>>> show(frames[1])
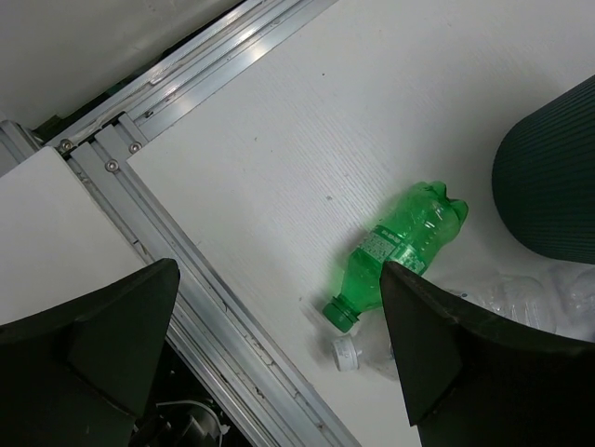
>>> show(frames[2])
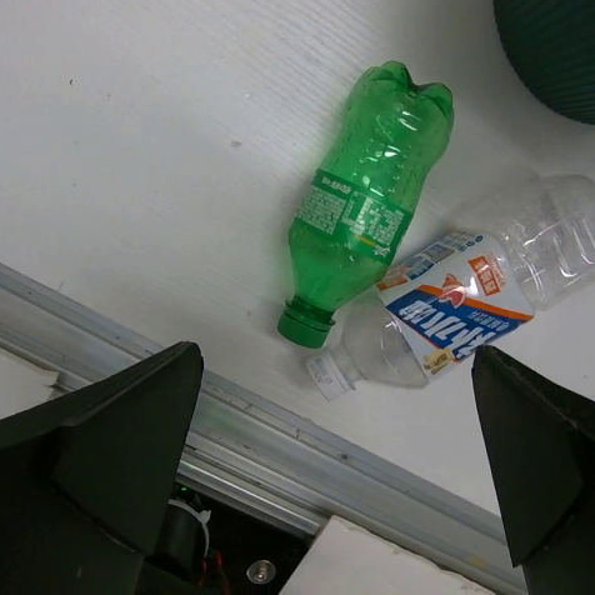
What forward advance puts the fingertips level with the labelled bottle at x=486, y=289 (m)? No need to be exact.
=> 0.09 m
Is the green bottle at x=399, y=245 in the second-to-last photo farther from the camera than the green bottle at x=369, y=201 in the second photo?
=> yes
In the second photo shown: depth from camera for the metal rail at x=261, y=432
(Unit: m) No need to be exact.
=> 0.34 m
